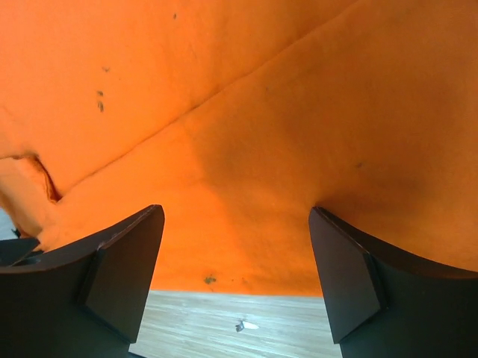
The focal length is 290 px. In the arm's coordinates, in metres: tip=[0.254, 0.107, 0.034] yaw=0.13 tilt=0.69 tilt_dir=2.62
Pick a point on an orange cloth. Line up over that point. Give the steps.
Orange cloth: pixel (237, 115)
Going straight down, the gripper lands at: (255, 196)
Gap right in the picture ≈ -0.011 m
Gap up in the picture ≈ 0.045 m
Picture right, in the arm's axes = (cos(yaw), sin(yaw)) = (cos(0.13), sin(0.13)) = (0.992, 0.130)
Picture up, in the arm's axes = (-sin(yaw), cos(yaw)) = (-0.130, 0.992)
Move = gap right × picture right + gap up × picture up = -0.011 × (0.992, 0.130) + 0.045 × (-0.130, 0.992) = (-0.017, 0.043) m
Goal = tip + move = (0.254, 0.107) + (-0.017, 0.043) = (0.237, 0.150) m
Distance to move = √((-0.017)² + 0.043²) = 0.046 m
Already lined up (within 0.02 m)? 0.046 ≥ 0.02, so no
